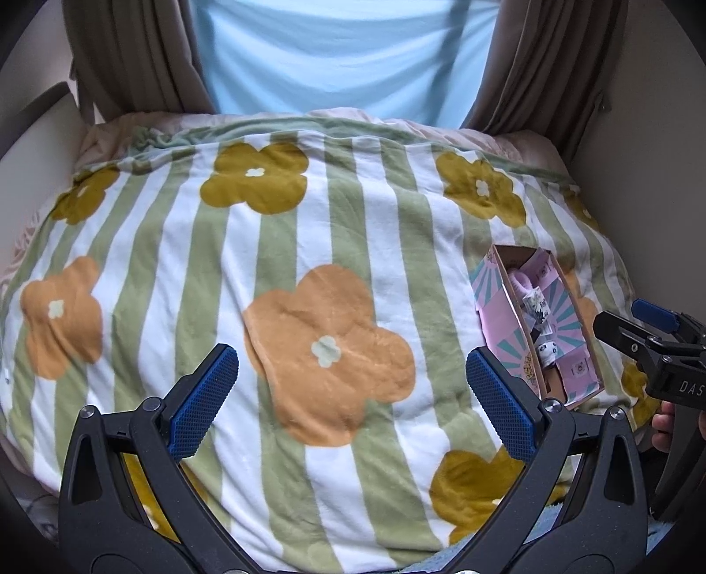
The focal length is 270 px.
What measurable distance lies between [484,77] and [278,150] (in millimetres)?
766

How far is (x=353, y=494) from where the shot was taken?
10.65 inches

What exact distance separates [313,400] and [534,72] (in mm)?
1170

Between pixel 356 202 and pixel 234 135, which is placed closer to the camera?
pixel 356 202

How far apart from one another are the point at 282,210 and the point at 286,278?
0.474ft

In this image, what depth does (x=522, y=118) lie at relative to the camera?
31.62 inches

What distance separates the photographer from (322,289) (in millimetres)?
464

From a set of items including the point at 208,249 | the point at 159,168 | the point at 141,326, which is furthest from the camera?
the point at 159,168

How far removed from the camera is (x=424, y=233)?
0.54m

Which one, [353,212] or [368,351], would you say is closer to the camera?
[368,351]

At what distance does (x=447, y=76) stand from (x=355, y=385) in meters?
1.13

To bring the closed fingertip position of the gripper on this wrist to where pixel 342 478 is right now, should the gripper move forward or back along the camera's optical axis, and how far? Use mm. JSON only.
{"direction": "forward", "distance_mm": 158}

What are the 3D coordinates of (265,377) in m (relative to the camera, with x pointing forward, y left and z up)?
(0.364, 0.129, -0.150)

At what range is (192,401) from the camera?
0.07m

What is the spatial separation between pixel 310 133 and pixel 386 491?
748 mm

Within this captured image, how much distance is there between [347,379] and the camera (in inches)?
15.25

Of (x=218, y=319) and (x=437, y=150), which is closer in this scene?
(x=218, y=319)

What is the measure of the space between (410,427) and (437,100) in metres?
1.15

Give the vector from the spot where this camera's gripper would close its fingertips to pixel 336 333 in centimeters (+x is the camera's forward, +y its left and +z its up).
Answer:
(29.9, 2.8, -5.8)

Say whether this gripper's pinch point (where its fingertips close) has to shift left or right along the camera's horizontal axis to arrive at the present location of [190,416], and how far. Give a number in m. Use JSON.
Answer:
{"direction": "left", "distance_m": 0.052}

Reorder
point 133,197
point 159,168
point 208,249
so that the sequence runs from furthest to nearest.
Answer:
point 159,168
point 133,197
point 208,249

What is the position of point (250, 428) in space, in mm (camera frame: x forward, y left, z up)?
(321, 145, -217)

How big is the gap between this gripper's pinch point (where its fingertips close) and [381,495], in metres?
0.29

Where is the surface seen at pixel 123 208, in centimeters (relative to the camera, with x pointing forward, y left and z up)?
(48.0, 56.7, 16.3)

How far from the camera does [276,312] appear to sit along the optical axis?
0.43m

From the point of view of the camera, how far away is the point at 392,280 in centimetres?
49.0

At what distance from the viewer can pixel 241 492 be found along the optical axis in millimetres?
256
